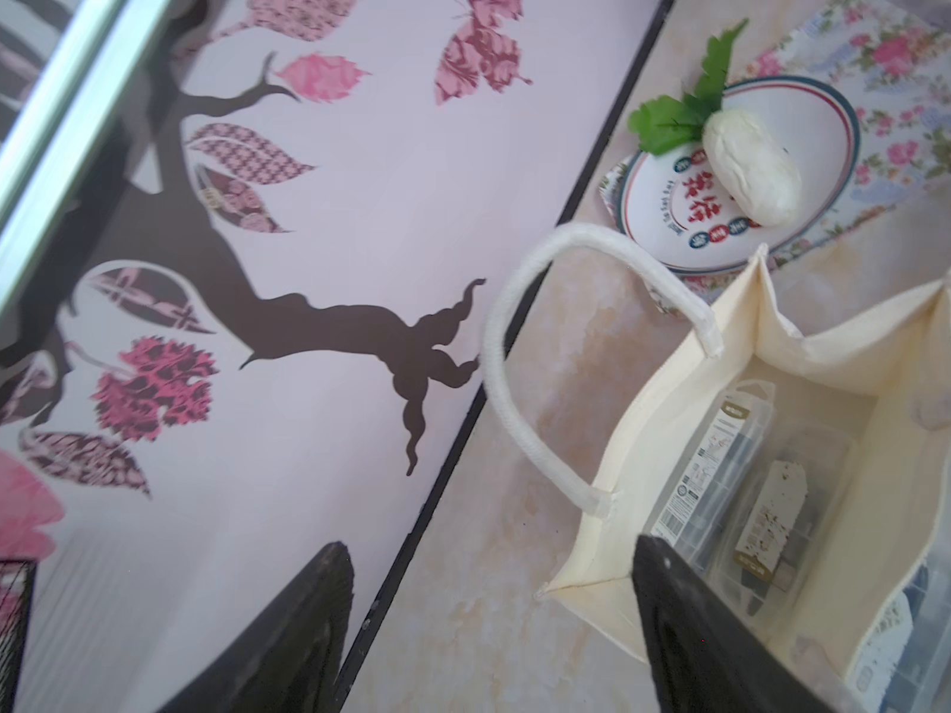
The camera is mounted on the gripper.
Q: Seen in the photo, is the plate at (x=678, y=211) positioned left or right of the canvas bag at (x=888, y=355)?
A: Left.
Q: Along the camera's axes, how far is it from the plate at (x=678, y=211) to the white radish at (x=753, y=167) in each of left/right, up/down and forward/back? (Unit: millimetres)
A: Right 26mm / up 12mm / back 77mm.
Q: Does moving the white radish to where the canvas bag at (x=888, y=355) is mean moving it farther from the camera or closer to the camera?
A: Closer.
